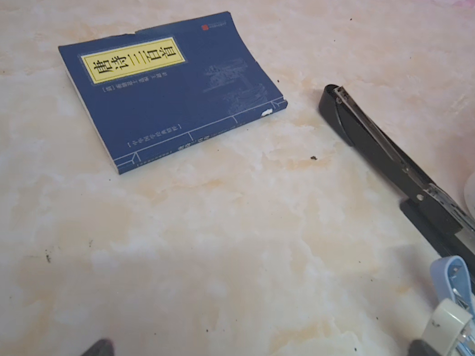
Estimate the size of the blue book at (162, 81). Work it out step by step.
True size ≈ 18.1 cm
Endpoints: (87, 111), (246, 48)
Size in pixels = √((246 − 87)² + (111 − 48)²) = 171 px
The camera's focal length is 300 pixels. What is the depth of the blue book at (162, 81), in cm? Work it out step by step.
Depth = focal length × true size ÷ size in pixels = 300 × 18.1 ÷ 171 = 31.8 cm
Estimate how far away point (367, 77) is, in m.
0.403
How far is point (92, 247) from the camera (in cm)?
21.9
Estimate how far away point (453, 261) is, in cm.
23.3
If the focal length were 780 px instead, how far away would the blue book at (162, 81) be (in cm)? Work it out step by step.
Depth = focal length × true size ÷ size in pixels = 780 × 18.1 ÷ 171 = 82.6 cm
